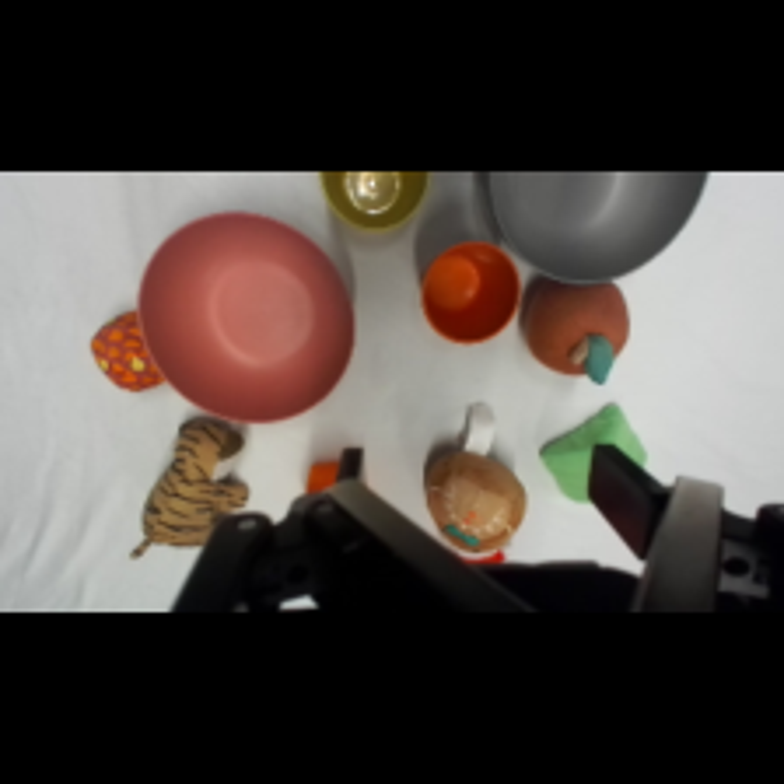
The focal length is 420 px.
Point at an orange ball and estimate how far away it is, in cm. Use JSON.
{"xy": [575, 323], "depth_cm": 36.3}
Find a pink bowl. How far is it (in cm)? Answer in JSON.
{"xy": [246, 316], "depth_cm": 40.4}
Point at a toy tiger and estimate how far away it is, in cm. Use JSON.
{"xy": [190, 484], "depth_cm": 39.5}
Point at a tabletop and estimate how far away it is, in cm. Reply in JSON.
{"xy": [71, 246], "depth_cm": 37.5}
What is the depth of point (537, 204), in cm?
38.7
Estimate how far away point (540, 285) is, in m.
0.403
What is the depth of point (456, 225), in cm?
39.2
